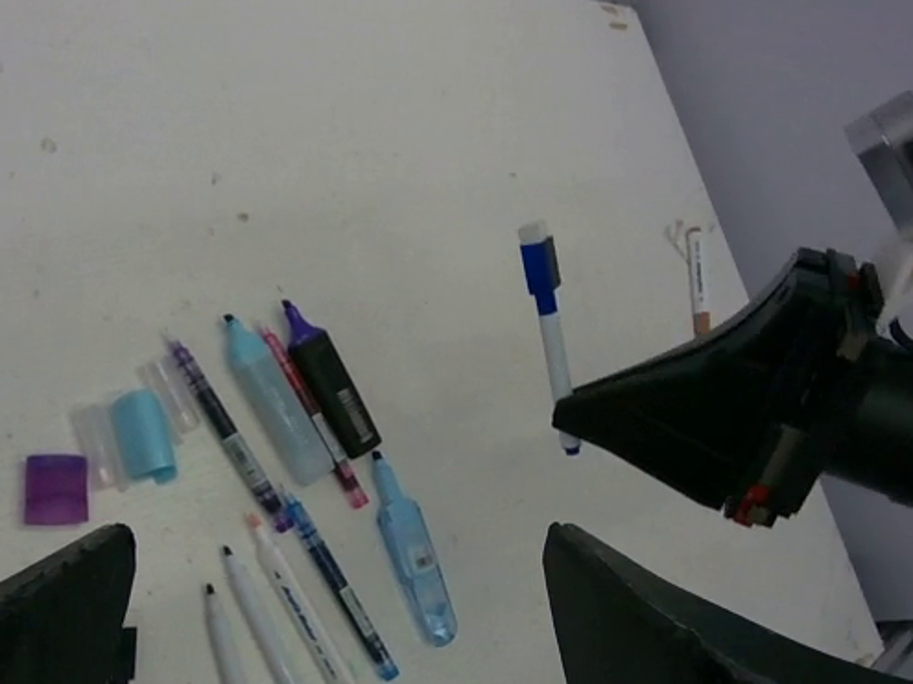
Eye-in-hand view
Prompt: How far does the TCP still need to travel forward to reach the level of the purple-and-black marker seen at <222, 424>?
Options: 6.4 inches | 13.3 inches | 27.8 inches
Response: 6.4 inches

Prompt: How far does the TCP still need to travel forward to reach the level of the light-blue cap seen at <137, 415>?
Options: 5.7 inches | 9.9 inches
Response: 5.7 inches

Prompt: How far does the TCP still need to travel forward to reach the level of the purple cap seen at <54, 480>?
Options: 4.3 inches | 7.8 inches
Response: 4.3 inches

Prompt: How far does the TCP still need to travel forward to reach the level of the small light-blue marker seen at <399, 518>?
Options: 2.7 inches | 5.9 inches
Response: 5.9 inches

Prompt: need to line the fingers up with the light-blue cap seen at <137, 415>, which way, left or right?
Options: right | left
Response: left

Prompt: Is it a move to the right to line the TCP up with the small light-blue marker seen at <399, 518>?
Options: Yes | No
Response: Yes

